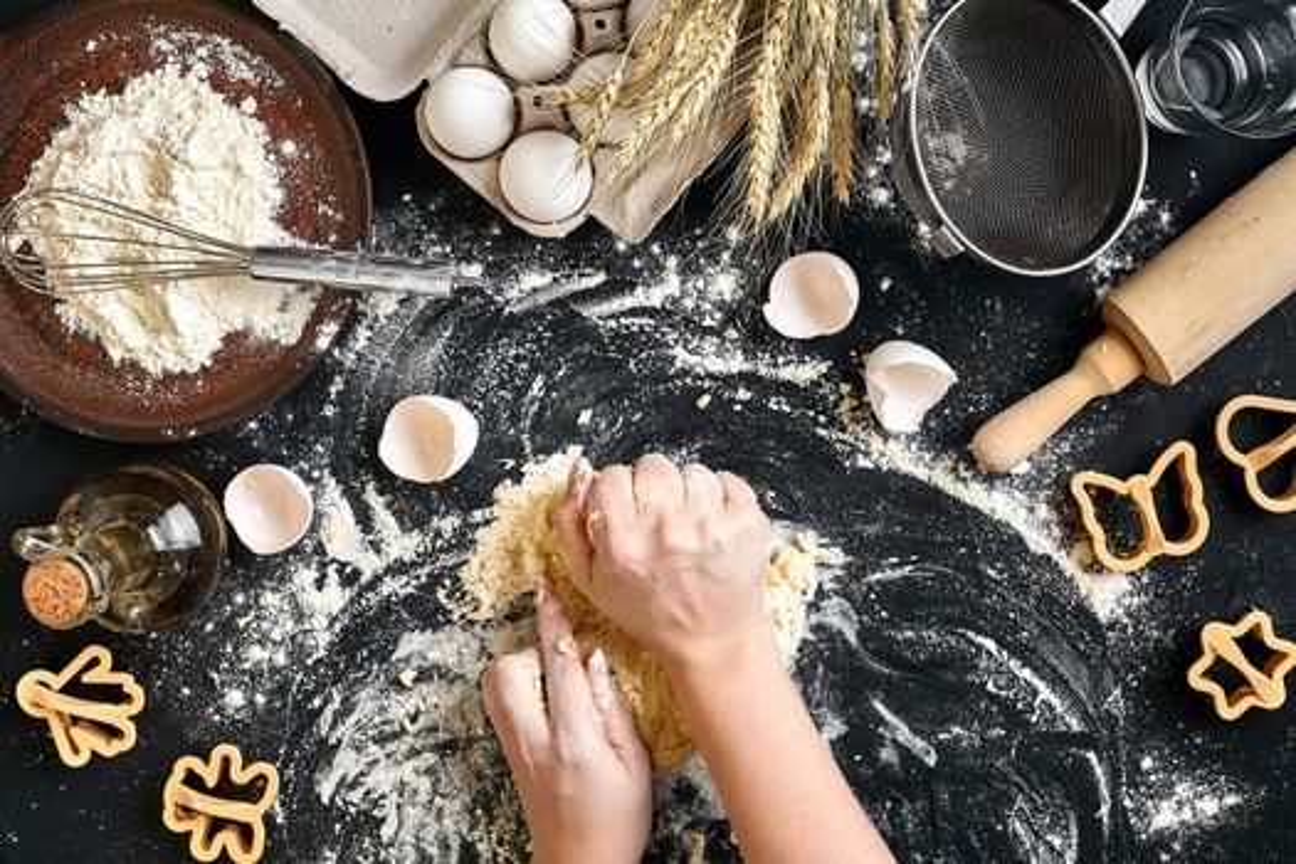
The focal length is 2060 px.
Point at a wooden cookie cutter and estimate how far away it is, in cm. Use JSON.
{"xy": [1146, 509], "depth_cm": 101.9}
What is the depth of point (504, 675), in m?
0.999
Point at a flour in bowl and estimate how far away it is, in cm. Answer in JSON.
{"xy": [174, 186], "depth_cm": 97.8}
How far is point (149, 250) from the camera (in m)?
0.985
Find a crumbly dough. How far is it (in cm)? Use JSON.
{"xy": [630, 662], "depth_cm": 101.0}
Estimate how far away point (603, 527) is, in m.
0.983
